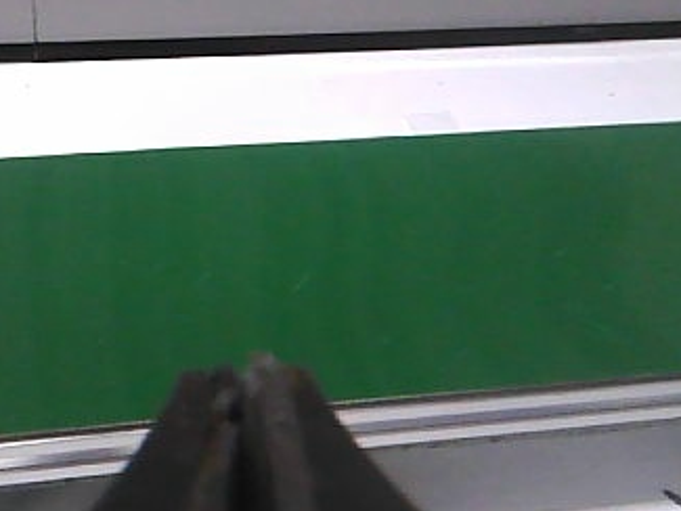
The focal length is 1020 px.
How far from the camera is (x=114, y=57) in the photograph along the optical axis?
62.5cm

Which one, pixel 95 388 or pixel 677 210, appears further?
pixel 677 210

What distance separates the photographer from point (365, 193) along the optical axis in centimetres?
43.0

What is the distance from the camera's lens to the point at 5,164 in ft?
1.364

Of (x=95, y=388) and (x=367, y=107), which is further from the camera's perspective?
(x=367, y=107)

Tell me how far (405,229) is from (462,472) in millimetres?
97

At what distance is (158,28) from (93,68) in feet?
0.157

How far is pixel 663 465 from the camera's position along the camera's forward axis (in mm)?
430

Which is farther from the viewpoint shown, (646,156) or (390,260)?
(646,156)

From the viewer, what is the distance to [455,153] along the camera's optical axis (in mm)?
461

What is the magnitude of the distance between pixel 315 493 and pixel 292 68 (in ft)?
1.836

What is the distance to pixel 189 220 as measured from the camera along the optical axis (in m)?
0.403

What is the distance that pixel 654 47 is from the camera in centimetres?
70.1

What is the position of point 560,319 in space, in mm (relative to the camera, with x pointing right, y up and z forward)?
(79, -23, 386)

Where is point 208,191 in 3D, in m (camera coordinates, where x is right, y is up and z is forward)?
(-0.054, 0.026, 0.419)

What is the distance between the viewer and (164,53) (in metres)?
0.632

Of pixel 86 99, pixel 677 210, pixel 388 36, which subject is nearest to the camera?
pixel 677 210

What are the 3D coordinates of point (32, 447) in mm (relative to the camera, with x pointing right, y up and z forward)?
(-96, -60, 315)

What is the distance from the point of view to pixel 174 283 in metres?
0.374

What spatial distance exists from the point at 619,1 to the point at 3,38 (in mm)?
395

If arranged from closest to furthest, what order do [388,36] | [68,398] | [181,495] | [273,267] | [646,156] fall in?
[181,495]
[68,398]
[273,267]
[646,156]
[388,36]

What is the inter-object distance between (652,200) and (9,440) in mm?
282

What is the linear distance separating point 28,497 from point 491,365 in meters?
0.176
